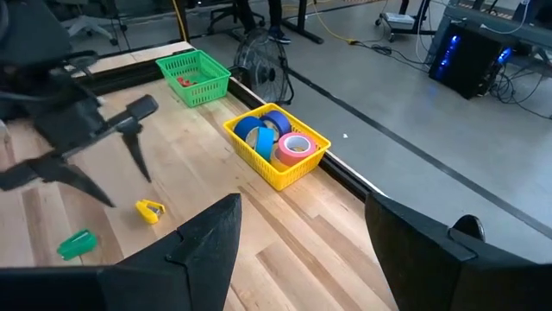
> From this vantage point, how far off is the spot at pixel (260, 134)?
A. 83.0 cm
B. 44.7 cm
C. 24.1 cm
B.
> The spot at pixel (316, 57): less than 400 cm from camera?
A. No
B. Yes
B.
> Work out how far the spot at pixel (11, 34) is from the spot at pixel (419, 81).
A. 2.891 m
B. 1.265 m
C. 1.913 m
A.
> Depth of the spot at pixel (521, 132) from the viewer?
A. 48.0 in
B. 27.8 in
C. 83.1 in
C.
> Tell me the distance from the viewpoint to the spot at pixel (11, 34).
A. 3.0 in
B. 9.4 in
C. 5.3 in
B.
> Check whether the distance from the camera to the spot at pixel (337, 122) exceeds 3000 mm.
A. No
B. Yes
A.
